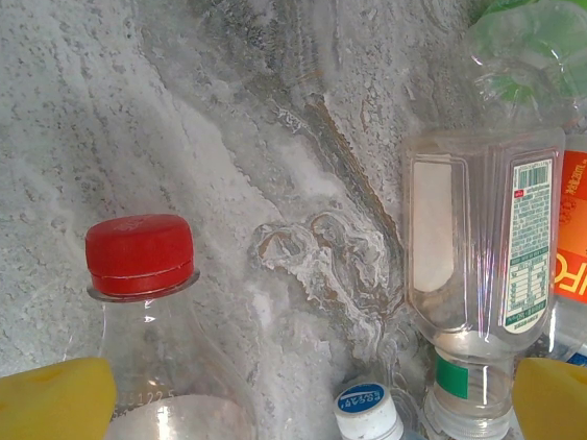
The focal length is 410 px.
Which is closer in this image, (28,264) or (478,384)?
(28,264)

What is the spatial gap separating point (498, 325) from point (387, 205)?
2.98 inches

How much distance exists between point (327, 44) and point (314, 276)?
0.342 feet

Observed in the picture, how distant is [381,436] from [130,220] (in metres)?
0.15

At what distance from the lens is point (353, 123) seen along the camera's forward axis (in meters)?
0.19

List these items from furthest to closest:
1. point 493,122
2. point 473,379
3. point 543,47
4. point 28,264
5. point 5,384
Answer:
point 493,122
point 473,379
point 543,47
point 28,264
point 5,384

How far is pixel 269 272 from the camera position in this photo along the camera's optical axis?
0.18 meters

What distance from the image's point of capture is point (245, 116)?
166mm

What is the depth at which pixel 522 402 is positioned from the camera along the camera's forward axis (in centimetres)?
8.7

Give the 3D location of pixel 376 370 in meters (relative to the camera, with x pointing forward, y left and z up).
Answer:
(0.224, -0.046, -0.084)

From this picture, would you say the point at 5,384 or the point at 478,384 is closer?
the point at 5,384

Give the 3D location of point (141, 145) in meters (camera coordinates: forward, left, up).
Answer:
(0.150, 0.055, 0.027)

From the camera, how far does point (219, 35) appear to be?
0.16m

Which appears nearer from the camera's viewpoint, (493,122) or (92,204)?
(92,204)

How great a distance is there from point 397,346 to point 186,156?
0.510 feet

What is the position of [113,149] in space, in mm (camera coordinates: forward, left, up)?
(146, 63, 25)

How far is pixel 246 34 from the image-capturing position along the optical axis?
0.16 meters

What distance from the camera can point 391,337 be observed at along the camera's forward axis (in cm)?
22.5

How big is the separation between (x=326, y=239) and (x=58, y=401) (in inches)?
5.28

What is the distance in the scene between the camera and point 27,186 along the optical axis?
0.445 ft

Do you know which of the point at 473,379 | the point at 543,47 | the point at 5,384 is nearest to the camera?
the point at 5,384

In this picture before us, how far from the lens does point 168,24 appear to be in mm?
147

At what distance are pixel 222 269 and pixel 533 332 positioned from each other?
147mm
